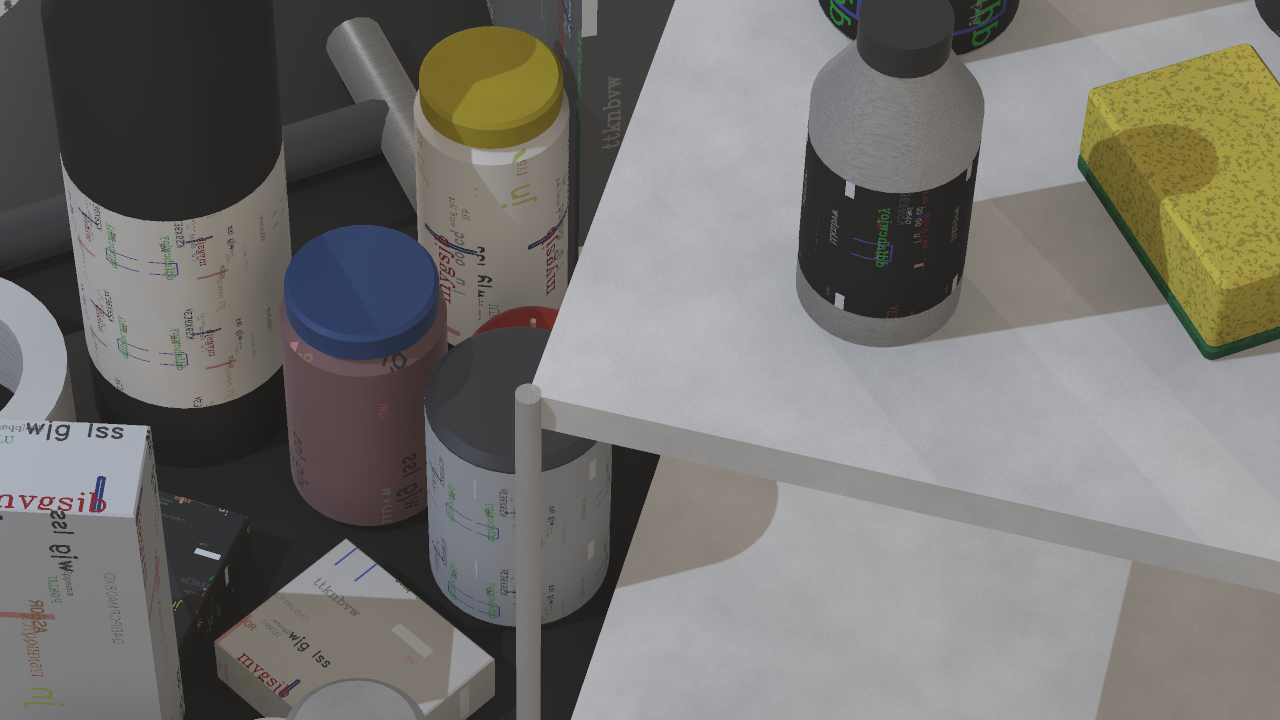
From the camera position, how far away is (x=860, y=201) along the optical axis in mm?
1222

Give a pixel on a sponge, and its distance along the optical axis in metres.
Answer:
[1197,189], 1.271 metres

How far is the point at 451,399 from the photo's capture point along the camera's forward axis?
1.488m

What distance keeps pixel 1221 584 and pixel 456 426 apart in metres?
0.324

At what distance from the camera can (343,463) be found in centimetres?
154.8

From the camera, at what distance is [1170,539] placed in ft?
4.026

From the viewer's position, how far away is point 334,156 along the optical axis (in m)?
1.697

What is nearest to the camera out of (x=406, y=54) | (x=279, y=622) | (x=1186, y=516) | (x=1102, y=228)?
(x=1186, y=516)

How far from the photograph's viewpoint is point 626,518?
1.591 m

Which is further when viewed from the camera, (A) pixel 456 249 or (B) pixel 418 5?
(B) pixel 418 5

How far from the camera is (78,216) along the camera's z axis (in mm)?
1510

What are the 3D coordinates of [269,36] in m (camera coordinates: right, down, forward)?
(-0.141, -0.123, 1.455)

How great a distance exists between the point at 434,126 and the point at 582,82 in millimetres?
63

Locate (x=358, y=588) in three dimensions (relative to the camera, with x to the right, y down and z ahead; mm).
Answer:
(-113, 92, 1532)

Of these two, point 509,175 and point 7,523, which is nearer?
point 7,523

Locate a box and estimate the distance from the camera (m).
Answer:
(352, 639), 1.516 m

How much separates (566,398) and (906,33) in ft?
0.562

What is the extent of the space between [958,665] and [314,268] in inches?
11.88

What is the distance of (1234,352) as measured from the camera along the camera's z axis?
1.274 m
